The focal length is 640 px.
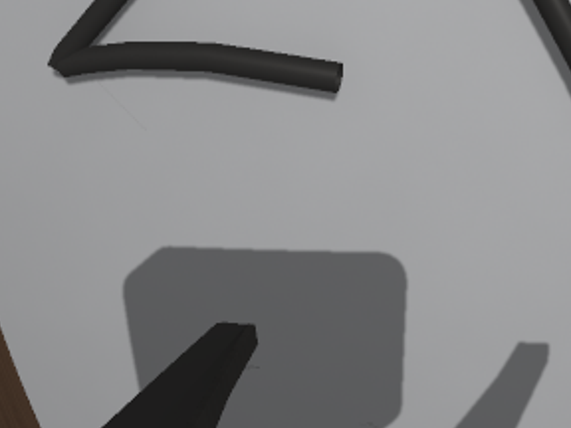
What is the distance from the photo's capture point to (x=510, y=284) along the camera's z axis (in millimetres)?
145

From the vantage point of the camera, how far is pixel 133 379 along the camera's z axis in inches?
7.65

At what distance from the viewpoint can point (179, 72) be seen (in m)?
0.150

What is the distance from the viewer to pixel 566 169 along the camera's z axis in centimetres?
13.0

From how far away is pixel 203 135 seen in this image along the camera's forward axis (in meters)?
0.154

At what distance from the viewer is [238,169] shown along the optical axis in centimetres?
15.4
